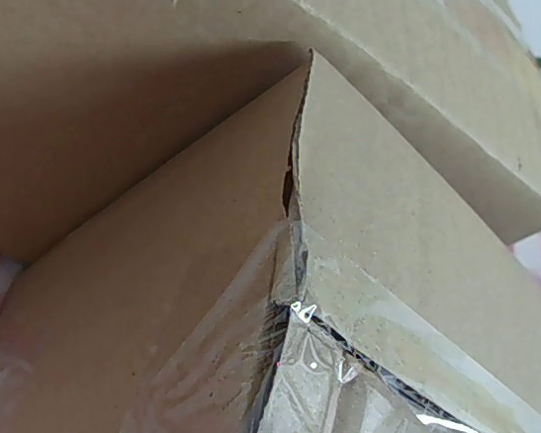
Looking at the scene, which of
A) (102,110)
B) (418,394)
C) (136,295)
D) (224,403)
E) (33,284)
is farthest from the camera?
(33,284)

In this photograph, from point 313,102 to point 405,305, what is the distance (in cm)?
4.6

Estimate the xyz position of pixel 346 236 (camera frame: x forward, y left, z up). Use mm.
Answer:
(124, -14, -4)

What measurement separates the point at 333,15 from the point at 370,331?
0.072 metres

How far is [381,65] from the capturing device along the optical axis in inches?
6.12

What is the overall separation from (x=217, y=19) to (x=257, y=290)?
0.213 feet

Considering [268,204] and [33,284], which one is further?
[33,284]

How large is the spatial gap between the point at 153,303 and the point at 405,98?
0.079 metres

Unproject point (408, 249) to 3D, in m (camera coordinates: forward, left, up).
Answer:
(0.138, -0.029, -0.007)

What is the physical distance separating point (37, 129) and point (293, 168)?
87 millimetres

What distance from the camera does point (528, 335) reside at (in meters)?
0.166

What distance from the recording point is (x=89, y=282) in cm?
17.9

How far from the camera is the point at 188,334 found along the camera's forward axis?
12.1 centimetres

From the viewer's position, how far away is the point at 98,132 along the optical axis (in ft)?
0.583

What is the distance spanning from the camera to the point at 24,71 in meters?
0.157

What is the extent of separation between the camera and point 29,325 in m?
0.202

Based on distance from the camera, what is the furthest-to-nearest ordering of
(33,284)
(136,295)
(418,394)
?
(33,284) > (136,295) > (418,394)

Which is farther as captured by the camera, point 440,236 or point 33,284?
point 33,284

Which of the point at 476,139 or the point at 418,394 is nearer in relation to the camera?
the point at 418,394

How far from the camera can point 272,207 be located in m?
0.122

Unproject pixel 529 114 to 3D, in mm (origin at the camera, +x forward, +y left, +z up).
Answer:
(217, -91, 35)

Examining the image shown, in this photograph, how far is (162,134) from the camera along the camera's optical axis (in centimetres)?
17.8

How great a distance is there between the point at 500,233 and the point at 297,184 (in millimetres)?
118
